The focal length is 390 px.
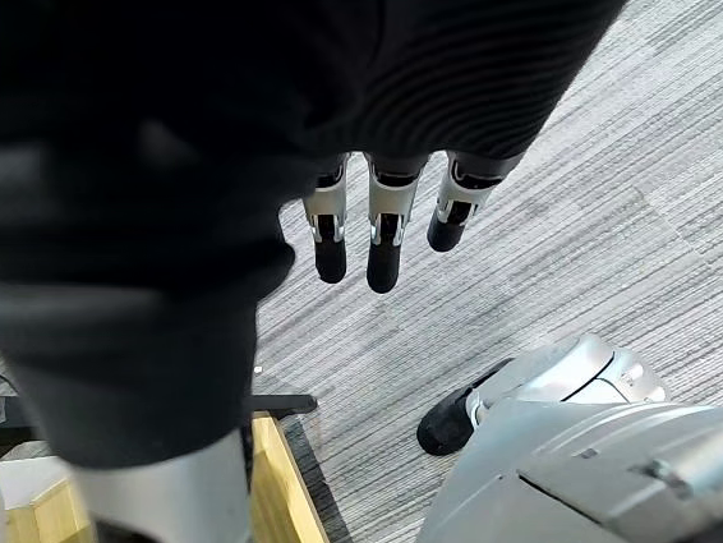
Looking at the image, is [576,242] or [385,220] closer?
[385,220]

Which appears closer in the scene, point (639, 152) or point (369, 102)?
point (369, 102)

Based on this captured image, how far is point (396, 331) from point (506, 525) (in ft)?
1.55

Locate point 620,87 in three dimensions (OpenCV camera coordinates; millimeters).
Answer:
(355, -252, 552)

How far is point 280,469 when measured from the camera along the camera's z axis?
0.48 metres

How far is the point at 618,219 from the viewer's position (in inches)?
20.03

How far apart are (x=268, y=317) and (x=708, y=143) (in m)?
0.67

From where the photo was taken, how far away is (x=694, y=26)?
21.16 inches

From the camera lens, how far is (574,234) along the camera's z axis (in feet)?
1.72

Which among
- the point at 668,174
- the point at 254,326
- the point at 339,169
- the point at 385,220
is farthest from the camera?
the point at 668,174

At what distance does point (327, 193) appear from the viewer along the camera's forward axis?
0.455 feet

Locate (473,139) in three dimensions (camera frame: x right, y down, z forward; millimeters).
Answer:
(23, -27, 83)

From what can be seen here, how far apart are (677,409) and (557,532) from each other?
0.06m

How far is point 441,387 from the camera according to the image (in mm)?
531

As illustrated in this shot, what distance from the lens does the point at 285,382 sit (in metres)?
0.62

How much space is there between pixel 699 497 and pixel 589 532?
2.3cm

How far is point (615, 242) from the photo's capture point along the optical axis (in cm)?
50.3

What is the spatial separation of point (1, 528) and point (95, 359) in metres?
0.24

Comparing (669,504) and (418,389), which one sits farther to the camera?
(418,389)

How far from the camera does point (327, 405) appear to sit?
58.5 centimetres

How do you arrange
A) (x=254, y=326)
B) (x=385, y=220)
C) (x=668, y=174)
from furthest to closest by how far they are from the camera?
(x=668, y=174) > (x=385, y=220) > (x=254, y=326)

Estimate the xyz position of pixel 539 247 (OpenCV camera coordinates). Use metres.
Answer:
(0.244, -0.032, 0.535)

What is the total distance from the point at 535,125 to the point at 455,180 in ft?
0.16
